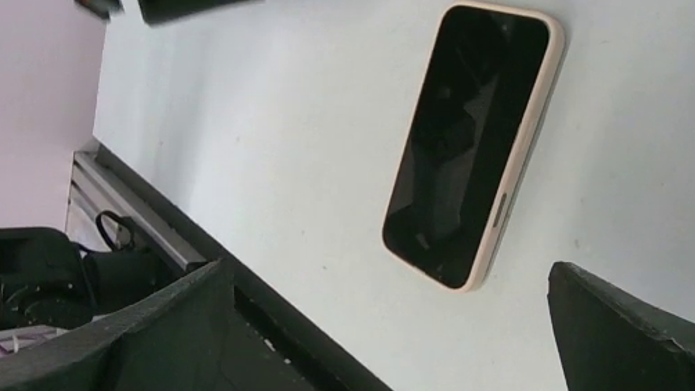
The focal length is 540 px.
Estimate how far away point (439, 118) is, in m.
0.302
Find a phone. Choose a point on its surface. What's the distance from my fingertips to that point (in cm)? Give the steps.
Where the fingertips would meet: at (390, 269), depth ~ 14.9 cm
Phone: at (494, 60), depth ~ 27.6 cm
Forward = object depth - fingertip depth = 27.6 - 14.9 = 12.7 cm
Right of the fingertips ~ 5.2 cm
Down from the fingertips ~ -9.2 cm
Straight-line distance = sqrt(forward**2 + right**2 + down**2) = sqrt(12.7**2 + 5.2**2 + (-9.2)**2) = 16.5 cm
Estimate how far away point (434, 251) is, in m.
0.304
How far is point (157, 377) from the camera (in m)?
0.102
